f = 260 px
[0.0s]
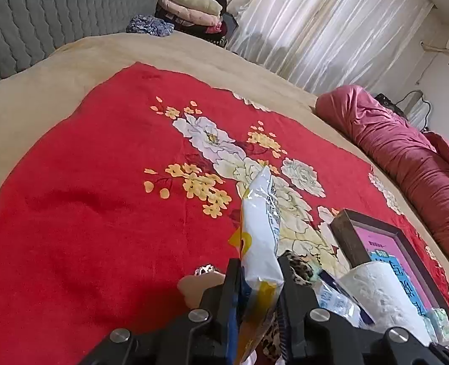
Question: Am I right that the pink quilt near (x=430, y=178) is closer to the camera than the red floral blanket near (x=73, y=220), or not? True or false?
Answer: False

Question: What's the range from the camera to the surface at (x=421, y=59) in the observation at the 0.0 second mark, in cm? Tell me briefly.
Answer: The depth is 253.7 cm.

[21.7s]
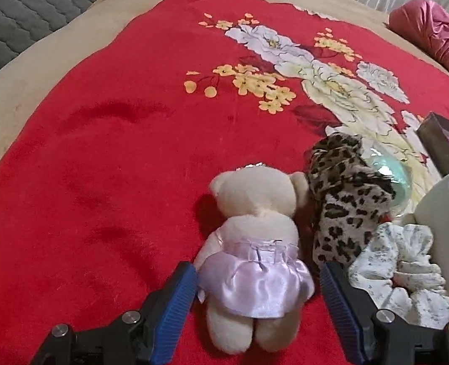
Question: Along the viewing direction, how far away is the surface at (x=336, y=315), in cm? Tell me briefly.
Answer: Somewhere near 8.3 cm.

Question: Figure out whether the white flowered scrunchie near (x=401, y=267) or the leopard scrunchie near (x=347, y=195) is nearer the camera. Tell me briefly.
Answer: Going with the leopard scrunchie.

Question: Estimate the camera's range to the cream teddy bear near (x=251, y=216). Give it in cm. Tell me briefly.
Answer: Estimated at 13.3 cm.

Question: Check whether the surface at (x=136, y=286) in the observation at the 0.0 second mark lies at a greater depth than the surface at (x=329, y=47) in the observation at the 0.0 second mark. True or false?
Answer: False

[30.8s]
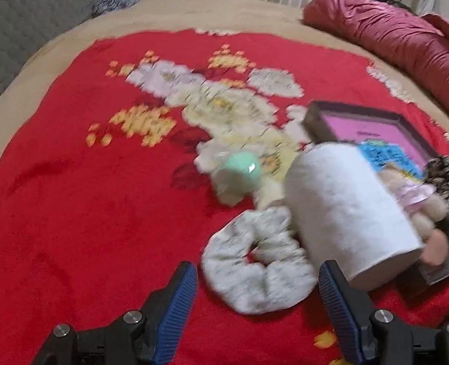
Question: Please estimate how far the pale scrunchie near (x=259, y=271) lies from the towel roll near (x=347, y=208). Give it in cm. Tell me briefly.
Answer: Around 8.4 cm.

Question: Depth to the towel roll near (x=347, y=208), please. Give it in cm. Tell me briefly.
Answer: Approximately 17.7 cm.

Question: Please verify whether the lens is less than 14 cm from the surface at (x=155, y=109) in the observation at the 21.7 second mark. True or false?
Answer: False

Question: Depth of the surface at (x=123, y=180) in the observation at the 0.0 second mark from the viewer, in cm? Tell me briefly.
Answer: Roughly 27.5 cm from the viewpoint.

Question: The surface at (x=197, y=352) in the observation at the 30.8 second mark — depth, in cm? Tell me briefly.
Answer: Looks like 16.1 cm.

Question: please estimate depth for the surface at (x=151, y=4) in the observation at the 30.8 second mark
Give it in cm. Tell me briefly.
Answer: Close to 105.2 cm.

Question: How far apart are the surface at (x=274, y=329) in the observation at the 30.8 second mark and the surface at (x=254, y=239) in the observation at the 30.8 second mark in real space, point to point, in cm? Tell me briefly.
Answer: About 7.9 cm.

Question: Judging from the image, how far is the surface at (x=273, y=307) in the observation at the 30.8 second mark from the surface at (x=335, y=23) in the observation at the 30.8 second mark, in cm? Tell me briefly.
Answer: Just about 118.7 cm.

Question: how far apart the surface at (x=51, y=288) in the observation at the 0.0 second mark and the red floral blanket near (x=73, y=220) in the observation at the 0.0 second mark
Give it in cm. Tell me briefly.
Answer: 7.4 cm or so.

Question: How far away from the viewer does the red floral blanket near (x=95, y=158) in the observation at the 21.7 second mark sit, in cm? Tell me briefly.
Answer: Somewhere near 17.8 cm.

